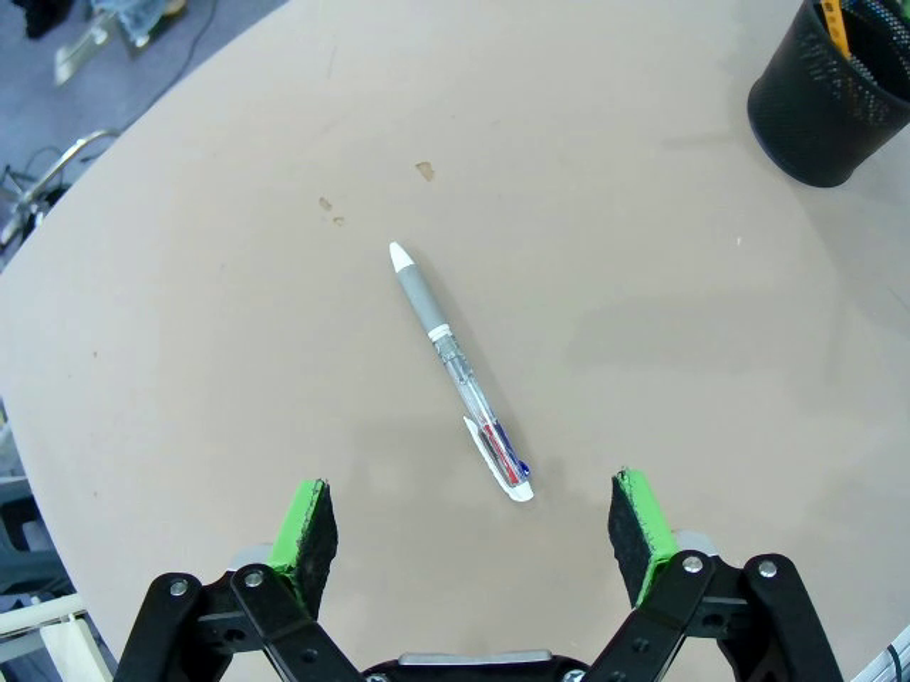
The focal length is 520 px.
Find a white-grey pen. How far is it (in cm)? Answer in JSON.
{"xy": [457, 368], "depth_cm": 24.2}
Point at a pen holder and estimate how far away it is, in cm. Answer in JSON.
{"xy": [832, 100], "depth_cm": 16.7}
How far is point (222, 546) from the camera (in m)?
0.26
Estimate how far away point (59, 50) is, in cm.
149.0
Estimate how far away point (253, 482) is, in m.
0.26
